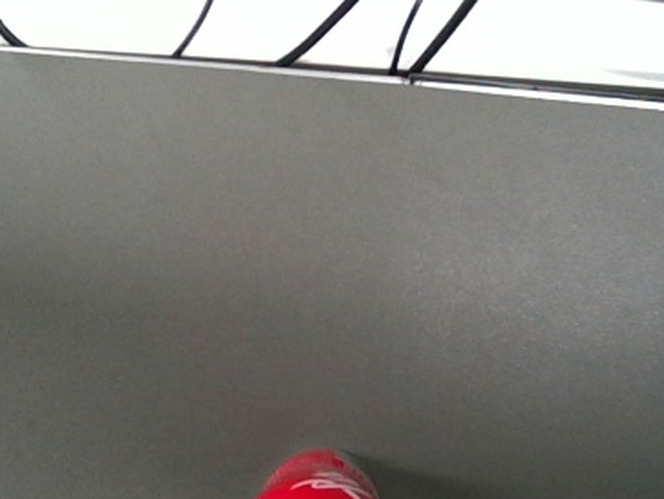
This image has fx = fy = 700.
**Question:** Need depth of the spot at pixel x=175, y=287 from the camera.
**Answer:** 12.8in

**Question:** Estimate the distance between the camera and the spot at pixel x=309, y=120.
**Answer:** 13.4in

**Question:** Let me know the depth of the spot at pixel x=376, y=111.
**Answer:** 13.5in

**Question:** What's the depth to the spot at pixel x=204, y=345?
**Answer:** 12.6in

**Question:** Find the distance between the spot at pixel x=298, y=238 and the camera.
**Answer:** 13.0in

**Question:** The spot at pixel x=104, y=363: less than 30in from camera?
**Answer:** Yes

